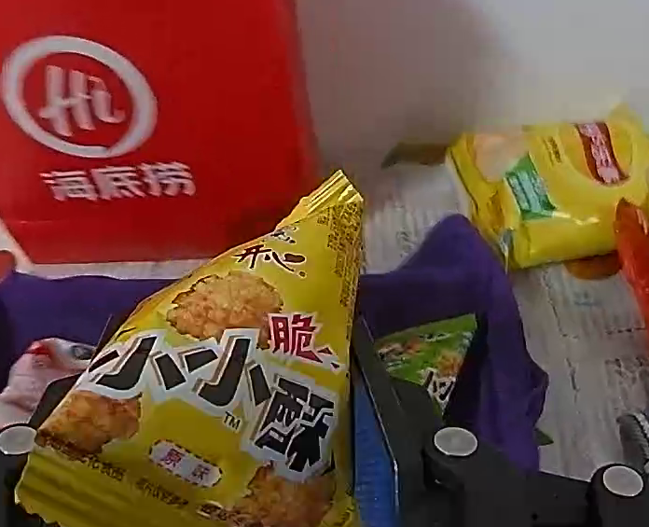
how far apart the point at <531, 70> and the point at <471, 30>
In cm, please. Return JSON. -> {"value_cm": 6.4}
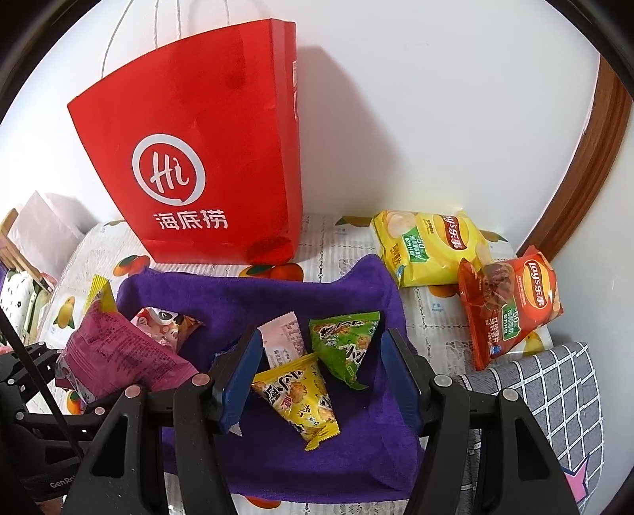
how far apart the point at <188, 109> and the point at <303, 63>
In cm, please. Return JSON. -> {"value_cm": 14.9}
